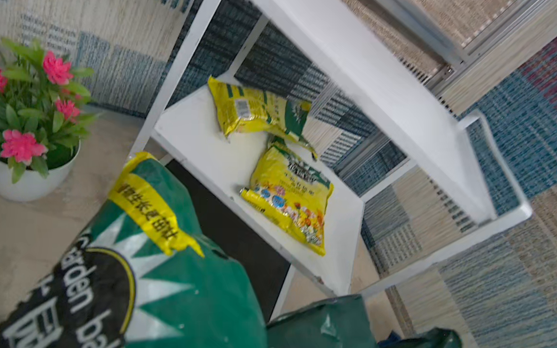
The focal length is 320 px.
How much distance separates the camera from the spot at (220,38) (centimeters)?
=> The range from the camera to the spot at (220,38) is 53.9 centimeters.
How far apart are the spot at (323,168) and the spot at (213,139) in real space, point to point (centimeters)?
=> A straight line from the spot at (323,168) to the spot at (213,139) would be 19.1 centimeters long.
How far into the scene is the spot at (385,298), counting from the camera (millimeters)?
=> The spot at (385,298) lies at roughly 722 millimeters from the camera.
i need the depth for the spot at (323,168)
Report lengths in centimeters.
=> Looking through the camera, the spot at (323,168) is about 50.7 centimeters away.
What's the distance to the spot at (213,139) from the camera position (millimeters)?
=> The distance between the lens and the spot at (213,139) is 389 millimeters.
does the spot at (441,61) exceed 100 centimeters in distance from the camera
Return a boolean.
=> False
